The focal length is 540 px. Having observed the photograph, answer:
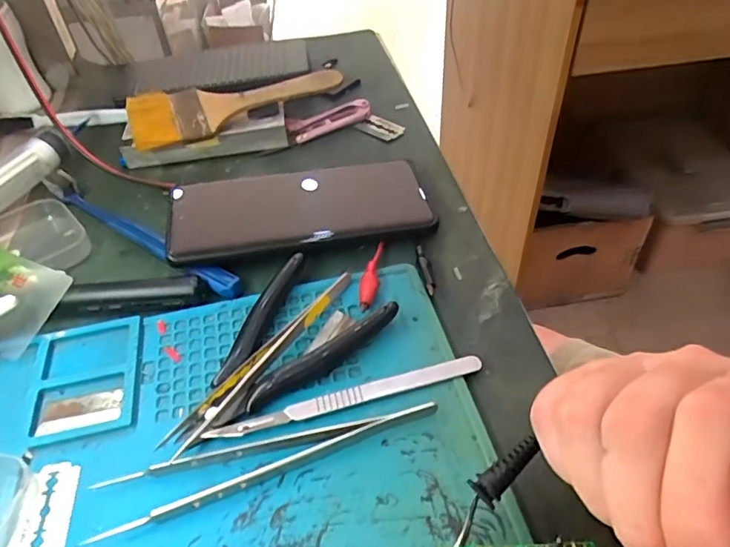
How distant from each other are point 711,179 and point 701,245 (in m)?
0.170

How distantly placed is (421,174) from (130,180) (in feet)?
0.692

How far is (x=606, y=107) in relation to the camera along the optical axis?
1.385 metres

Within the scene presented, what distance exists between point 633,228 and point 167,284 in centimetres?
104.5

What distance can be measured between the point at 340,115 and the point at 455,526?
0.321 metres

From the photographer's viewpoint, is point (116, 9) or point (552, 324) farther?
point (552, 324)

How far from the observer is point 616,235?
1122mm

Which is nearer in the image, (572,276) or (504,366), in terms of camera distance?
(504,366)

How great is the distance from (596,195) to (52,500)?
1027 millimetres

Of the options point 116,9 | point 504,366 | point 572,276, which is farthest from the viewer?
point 572,276

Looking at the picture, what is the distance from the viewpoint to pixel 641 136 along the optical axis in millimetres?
1326

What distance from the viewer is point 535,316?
1.291m

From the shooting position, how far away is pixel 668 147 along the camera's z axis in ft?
4.432

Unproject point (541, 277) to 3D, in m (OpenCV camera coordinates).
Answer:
(0.399, 0.009, 1.219)

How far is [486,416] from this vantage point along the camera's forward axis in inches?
10.02

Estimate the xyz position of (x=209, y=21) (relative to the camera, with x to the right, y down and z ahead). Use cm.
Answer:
(-54.5, -88.5, 189.6)

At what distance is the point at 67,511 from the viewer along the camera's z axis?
233 millimetres

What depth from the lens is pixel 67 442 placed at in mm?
254

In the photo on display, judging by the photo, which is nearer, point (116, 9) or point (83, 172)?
point (83, 172)

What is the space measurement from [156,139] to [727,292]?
134.4 cm

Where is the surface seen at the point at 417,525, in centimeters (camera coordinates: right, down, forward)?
(2.1, 10.3, 22.0)

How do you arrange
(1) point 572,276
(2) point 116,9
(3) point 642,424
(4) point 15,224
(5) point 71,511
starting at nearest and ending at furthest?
1. (3) point 642,424
2. (5) point 71,511
3. (4) point 15,224
4. (2) point 116,9
5. (1) point 572,276

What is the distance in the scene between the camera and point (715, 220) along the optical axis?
1182 millimetres
